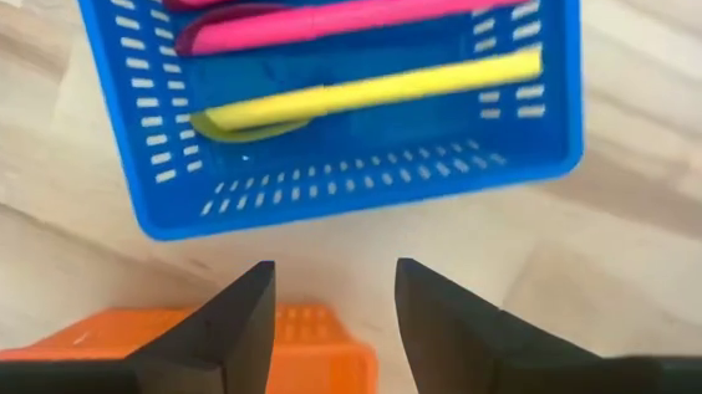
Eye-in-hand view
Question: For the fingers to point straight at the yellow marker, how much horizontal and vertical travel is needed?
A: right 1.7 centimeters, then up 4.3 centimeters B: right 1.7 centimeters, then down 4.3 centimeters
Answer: A: right 1.7 centimeters, then up 4.3 centimeters

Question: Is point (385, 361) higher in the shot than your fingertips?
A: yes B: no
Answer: B: no

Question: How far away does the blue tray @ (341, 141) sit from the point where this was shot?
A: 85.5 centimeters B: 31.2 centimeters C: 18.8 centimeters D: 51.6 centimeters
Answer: C: 18.8 centimeters

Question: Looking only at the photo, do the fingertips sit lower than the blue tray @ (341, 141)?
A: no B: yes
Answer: B: yes

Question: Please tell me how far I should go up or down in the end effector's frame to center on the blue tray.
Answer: up 1.8 centimeters

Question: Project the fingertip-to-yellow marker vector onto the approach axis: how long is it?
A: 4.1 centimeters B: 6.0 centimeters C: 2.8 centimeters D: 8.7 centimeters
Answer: B: 6.0 centimeters

